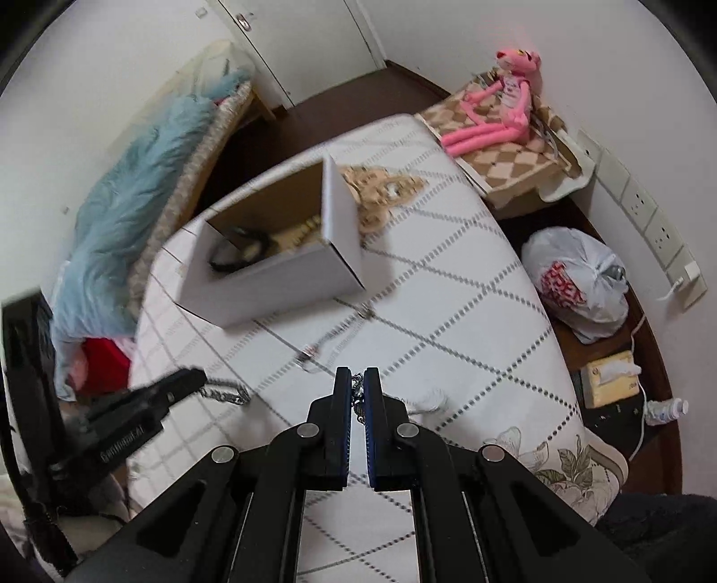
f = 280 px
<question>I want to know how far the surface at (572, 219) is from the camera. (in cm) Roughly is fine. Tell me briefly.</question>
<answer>Measured from the camera, the surface at (572, 219) is 55 cm away.</answer>
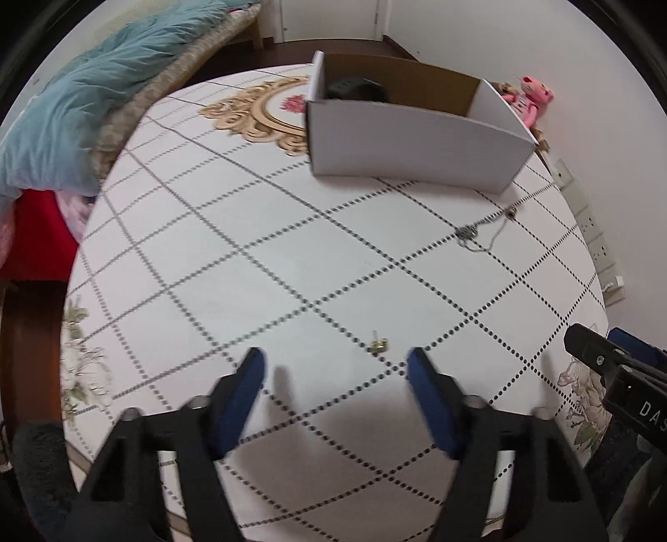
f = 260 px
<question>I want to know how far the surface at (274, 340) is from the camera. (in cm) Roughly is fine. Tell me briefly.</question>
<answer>Measured from the camera, the surface at (274, 340) is 15 cm away.</answer>
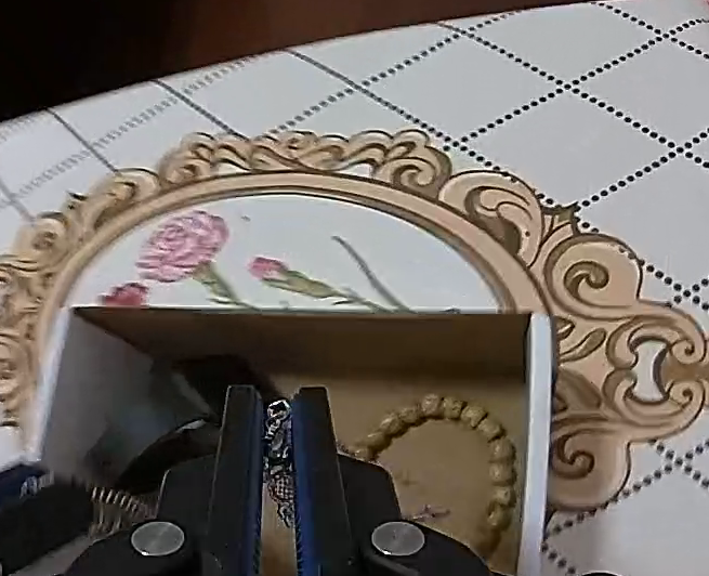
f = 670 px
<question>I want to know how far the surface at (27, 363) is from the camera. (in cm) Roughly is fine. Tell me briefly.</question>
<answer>Measured from the camera, the surface at (27, 363) is 32 cm away.</answer>
